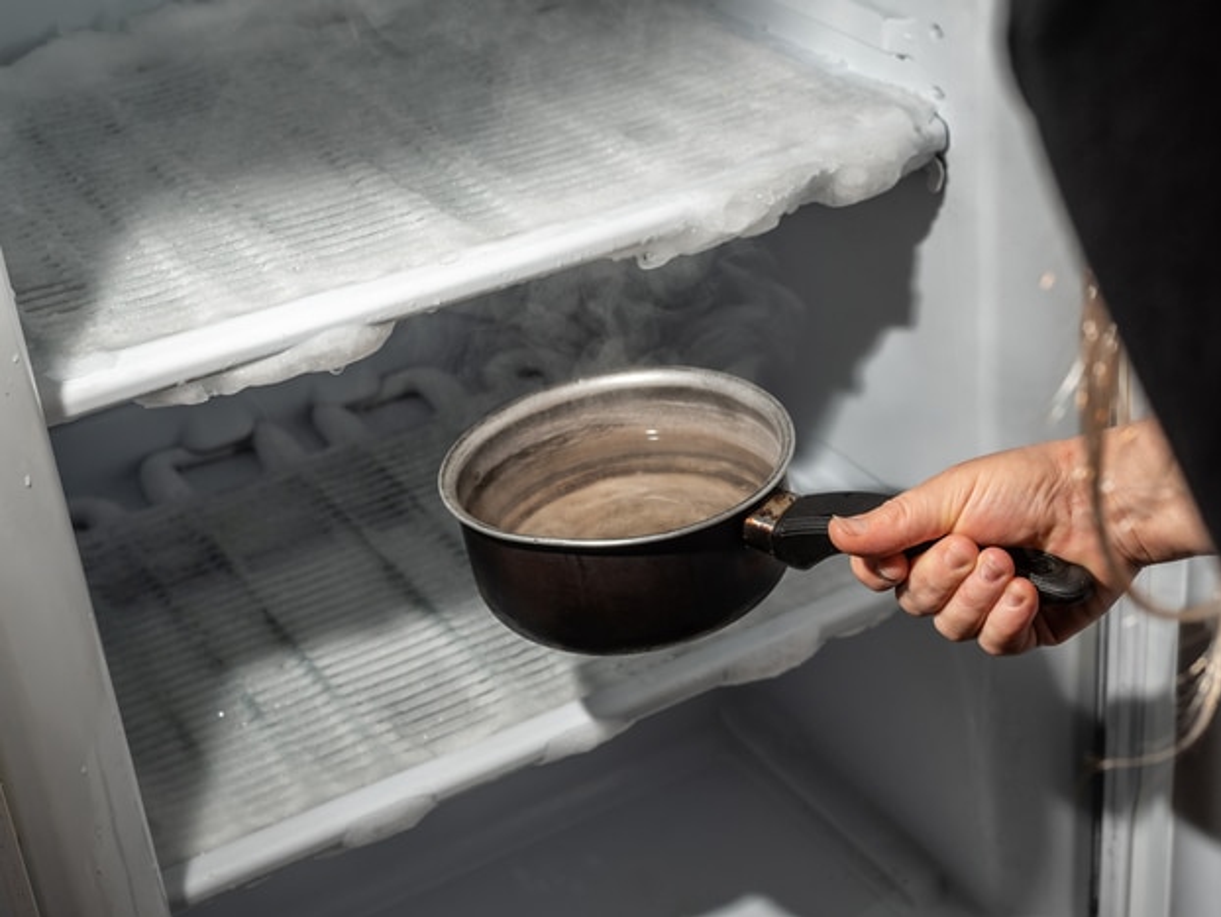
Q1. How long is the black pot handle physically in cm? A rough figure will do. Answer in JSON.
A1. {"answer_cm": 14}

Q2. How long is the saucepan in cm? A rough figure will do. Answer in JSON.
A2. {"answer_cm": 30}

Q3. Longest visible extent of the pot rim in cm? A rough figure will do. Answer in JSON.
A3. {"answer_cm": 16}

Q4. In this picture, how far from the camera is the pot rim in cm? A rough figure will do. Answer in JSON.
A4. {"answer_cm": 119}

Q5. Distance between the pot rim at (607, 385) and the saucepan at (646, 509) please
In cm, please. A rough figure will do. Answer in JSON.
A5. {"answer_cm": 6}

